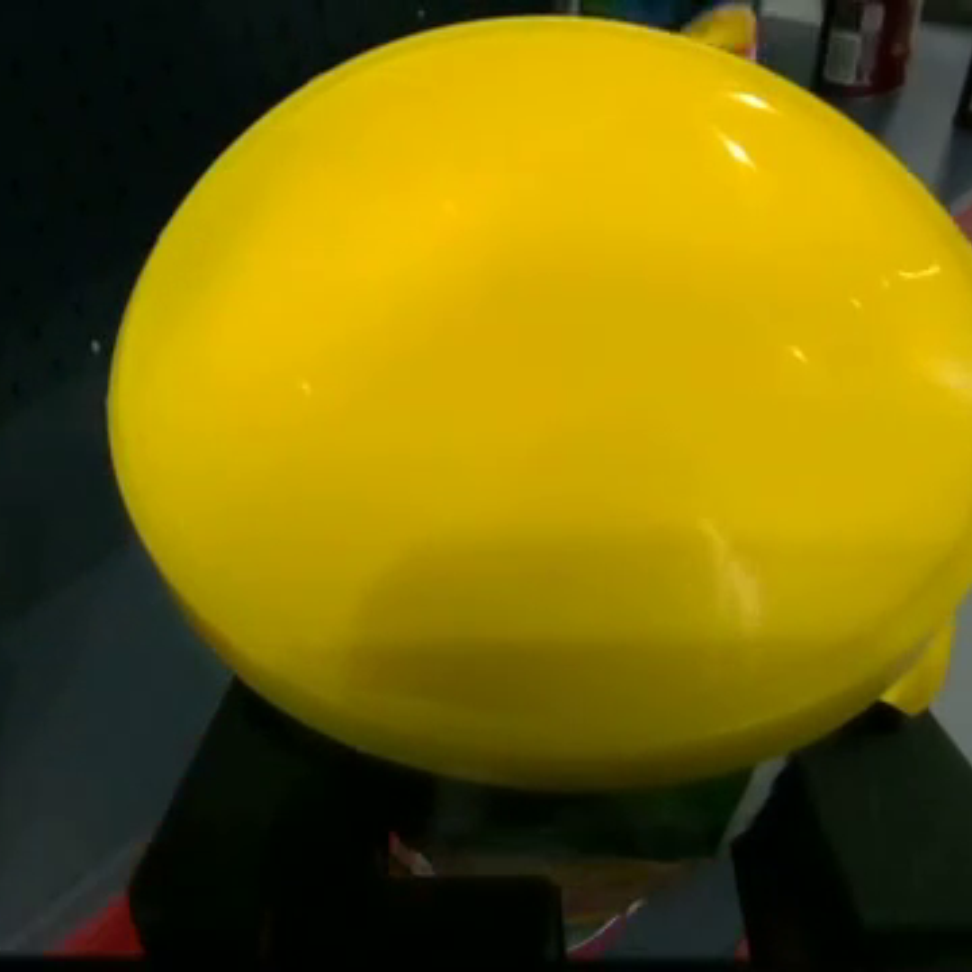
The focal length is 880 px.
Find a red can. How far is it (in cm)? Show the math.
Location: (843, 79)
Edge pixels: (819, 48), (911, 48)
Apparent size = 911 − 819 = 92 px
Real size ≈ 6.1 cm
Distance = focal length × real size / apparent size = 880 × 6.1 / 92 = 58.3 cm
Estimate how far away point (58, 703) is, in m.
0.35
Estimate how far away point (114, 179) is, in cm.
48.7
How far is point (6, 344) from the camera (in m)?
0.48
